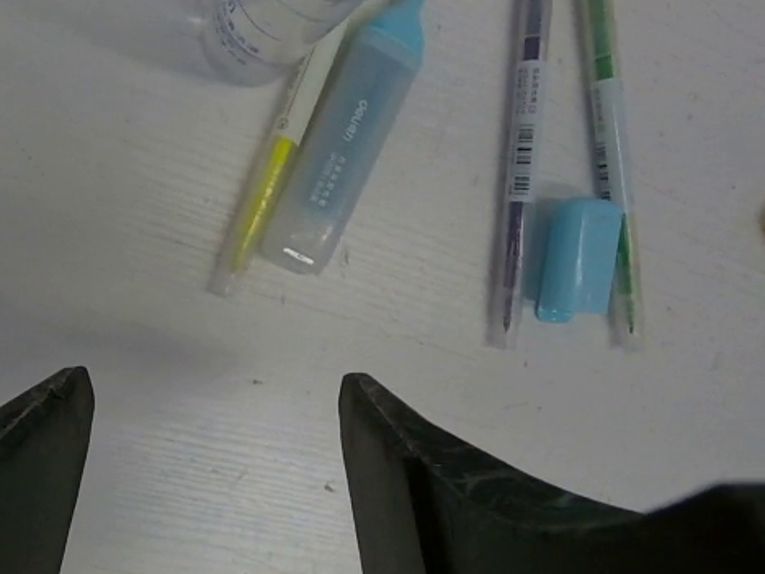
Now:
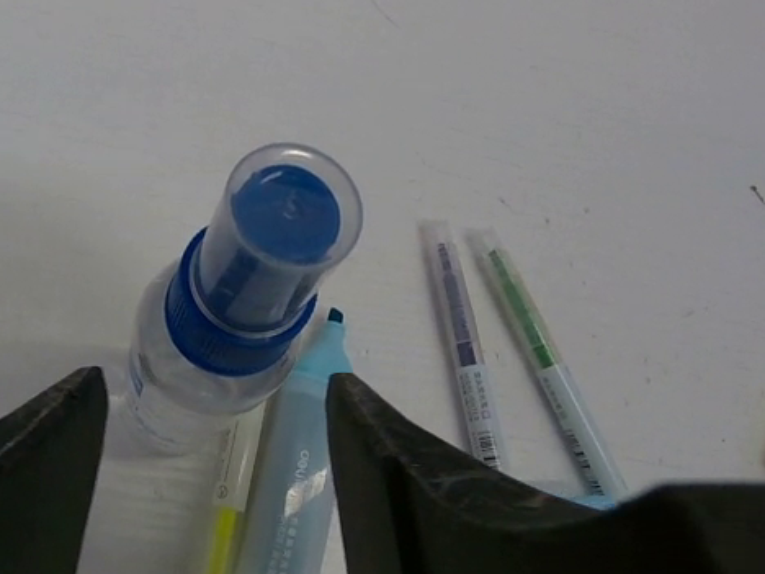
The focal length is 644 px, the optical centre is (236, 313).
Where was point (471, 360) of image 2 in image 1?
[534, 55]
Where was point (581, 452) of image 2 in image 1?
[604, 164]
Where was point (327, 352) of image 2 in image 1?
[404, 13]
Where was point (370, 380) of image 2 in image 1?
[435, 55]
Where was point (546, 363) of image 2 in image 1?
[604, 75]
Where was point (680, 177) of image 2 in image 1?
out of view
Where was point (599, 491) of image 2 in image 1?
[607, 199]
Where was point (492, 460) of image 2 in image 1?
[526, 151]
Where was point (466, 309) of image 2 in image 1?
[546, 4]
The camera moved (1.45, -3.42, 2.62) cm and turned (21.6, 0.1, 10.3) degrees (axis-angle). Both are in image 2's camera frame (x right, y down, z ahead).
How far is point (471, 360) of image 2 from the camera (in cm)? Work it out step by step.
Same point in image 1: (534, 55)
Lens distortion: small
Without the rotation = (534, 55) rotated by (-21.6, -0.1, -10.3) degrees = (482, 266)
Disparity in y = 266 - 360 = -94 px
Pixels from centre = 266 - 313 = -47 px
Depth = (focal length × move down - pixels from centre × move ahead) / disparity = (644 × (-3.42) - (-47) × 2.62) / (-94) = (-2202.48 - (-123.14)) / (-94) = -2079.34 / (-94) = 22.1 cm
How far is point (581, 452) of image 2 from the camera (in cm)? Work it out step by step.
Same point in image 1: (604, 164)
Lens distortion: small
Without the rotation = (604, 164) rotated by (-21.6, -0.1, -10.3) degrees = (581, 347)
Disparity in y = 347 - 452 = -105 px
Pixels from centre = 347 - 313 = 34 px
Depth = (focal length × move down - pixels from centre × move ahead) / disparity = (644 × (-3.42) - 34 × 2.62) / (-105) = (-2202.48 - 89.08) / (-105) = -2291.56 / (-105) = 21.8 cm
